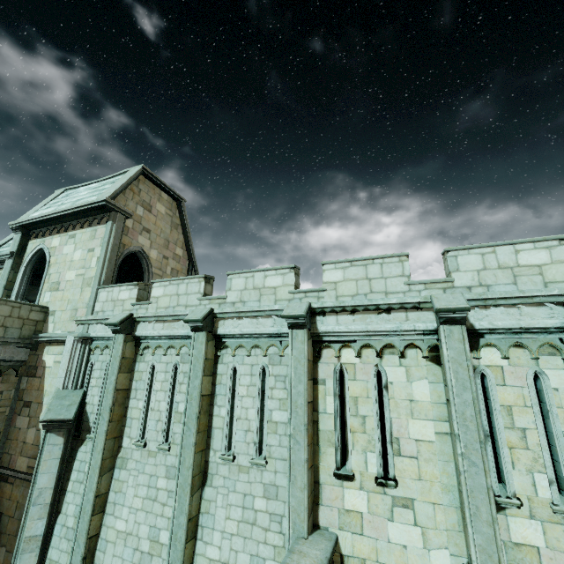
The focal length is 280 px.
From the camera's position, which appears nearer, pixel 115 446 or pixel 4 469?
pixel 115 446

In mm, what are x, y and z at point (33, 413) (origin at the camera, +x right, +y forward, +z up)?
(-9539, 10844, -5066)

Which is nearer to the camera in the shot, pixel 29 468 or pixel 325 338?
pixel 325 338

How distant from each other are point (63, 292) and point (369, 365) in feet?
42.6

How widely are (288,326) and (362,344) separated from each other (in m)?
2.00

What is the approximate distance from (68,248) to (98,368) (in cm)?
624

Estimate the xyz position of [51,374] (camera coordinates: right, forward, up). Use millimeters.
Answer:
(-9078, 11109, -3663)

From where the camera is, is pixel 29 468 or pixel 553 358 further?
pixel 29 468

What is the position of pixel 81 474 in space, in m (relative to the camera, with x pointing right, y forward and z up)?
(-6.69, 9.41, -6.43)

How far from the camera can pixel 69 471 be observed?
31.6 feet

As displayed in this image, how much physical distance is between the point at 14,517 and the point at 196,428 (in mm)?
8196

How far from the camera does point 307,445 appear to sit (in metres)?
6.82

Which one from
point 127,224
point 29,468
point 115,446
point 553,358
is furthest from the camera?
point 127,224

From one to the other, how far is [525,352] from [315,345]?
4.74 metres

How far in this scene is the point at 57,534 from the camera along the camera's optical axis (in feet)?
29.3

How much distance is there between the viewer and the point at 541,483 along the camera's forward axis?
555cm

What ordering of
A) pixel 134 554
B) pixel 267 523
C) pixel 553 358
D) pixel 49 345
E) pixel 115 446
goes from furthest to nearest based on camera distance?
pixel 49 345 → pixel 115 446 → pixel 134 554 → pixel 267 523 → pixel 553 358

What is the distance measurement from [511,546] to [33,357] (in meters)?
16.3

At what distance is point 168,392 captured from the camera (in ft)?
30.1

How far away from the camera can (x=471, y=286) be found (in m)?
6.73

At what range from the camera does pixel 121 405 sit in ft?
31.2

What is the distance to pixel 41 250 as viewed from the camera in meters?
14.1

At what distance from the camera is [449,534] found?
579cm
